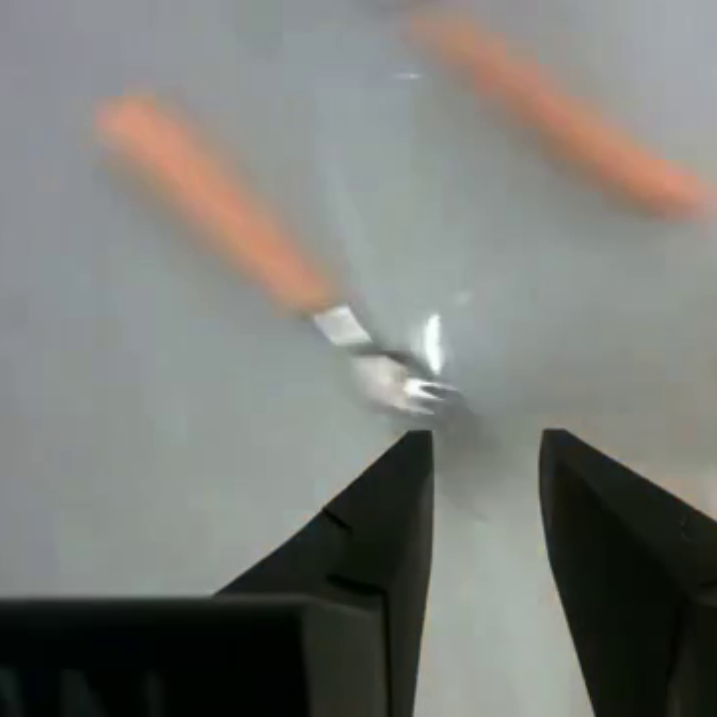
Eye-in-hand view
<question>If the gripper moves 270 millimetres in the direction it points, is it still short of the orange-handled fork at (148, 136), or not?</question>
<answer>No.</answer>
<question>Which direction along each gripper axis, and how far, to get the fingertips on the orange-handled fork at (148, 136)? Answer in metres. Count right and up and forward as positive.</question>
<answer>(-0.128, 0.047, 0.178)</answer>
